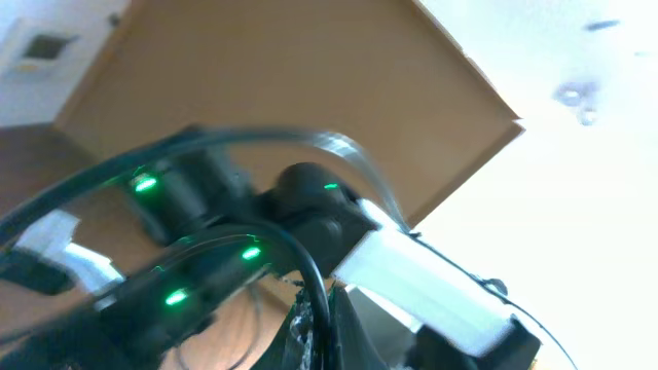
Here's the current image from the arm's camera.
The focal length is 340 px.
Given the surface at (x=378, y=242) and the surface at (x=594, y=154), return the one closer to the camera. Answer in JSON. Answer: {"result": "surface at (x=378, y=242)"}
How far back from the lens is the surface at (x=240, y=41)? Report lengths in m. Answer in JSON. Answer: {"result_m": 0.75}
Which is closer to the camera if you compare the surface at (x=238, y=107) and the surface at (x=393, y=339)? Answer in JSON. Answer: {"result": "surface at (x=238, y=107)"}
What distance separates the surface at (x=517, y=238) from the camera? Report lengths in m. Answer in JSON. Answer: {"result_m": 2.42}
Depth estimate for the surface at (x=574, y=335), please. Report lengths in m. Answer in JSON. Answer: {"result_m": 2.58}
